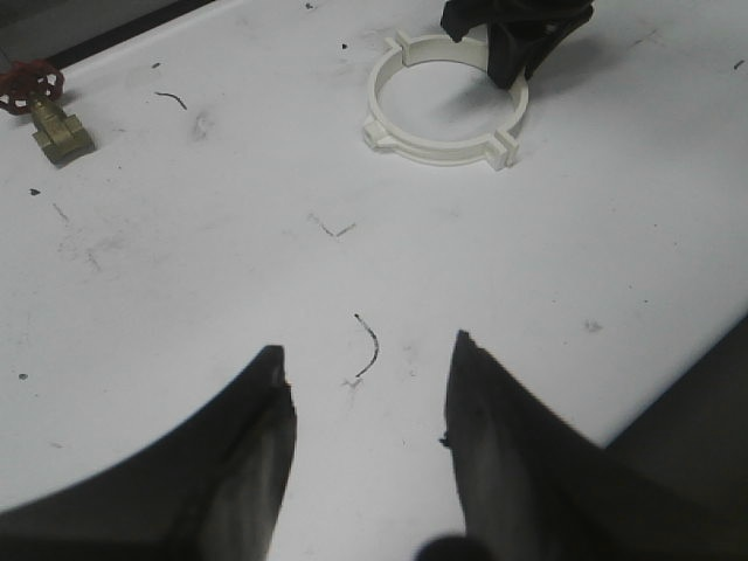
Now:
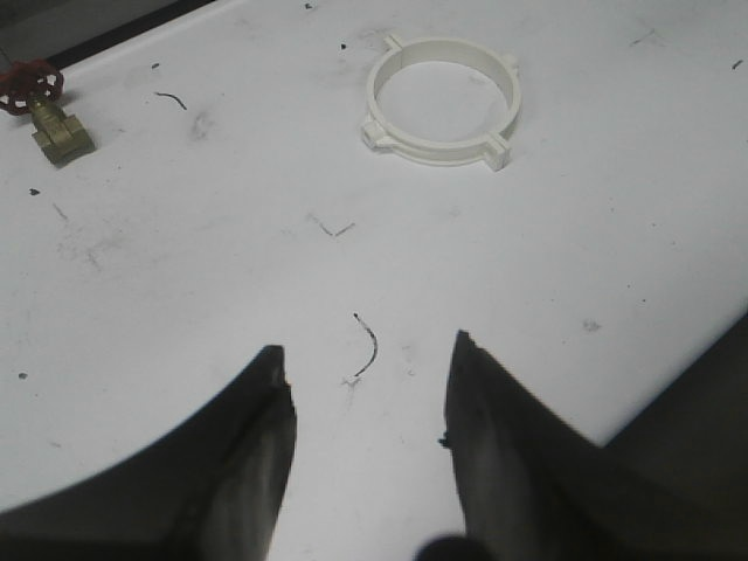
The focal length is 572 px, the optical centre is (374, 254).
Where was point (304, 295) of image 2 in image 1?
[305, 295]
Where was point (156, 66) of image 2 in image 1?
[156, 65]
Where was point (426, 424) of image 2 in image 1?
[426, 425]
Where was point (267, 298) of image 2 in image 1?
[267, 298]
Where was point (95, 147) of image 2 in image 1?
[95, 147]
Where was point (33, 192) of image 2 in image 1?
[33, 192]
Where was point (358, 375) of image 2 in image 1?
[359, 376]
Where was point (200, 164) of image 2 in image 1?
[200, 164]
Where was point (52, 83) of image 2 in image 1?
[52, 83]
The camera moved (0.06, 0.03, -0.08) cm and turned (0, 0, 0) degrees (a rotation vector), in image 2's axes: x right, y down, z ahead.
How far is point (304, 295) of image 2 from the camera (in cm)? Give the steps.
In image 1: (305, 295)
Lens distortion: small
Corrected for the turn = (305, 295) rotated by (0, 0, 0) degrees = (305, 295)
Disparity in x = 305 - 304 = 1 px, too small to triangulate
Estimated depth ≈ 37.4 cm
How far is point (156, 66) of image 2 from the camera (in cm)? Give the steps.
In image 1: (156, 65)
Lens distortion: small
Corrected for the turn = (156, 65) rotated by (0, 0, 0) degrees = (156, 65)
Disparity in y = 65 - 66 = -1 px, too small to triangulate
Estimated depth ≈ 49.1 cm
